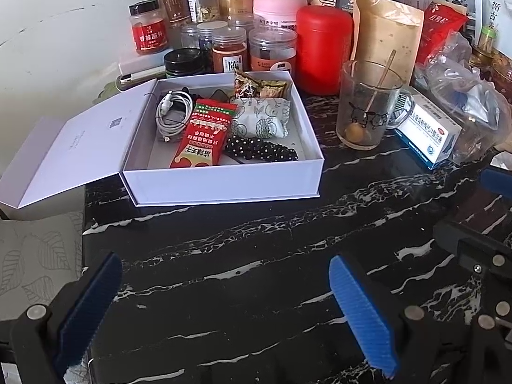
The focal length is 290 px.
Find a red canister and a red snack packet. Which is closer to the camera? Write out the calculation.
Red canister: at (324, 49), depth ≈ 43.4 cm
Red snack packet: at (203, 138), depth ≈ 37.7 cm
Compare the depths: 37.7 < 43.4
Answer: red snack packet
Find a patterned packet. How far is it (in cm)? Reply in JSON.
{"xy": [263, 117], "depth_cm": 38.4}
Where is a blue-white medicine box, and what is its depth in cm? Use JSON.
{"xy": [428, 133], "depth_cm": 33.8}
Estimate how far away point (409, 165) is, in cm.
36.0
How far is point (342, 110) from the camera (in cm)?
37.1
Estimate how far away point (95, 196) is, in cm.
36.2
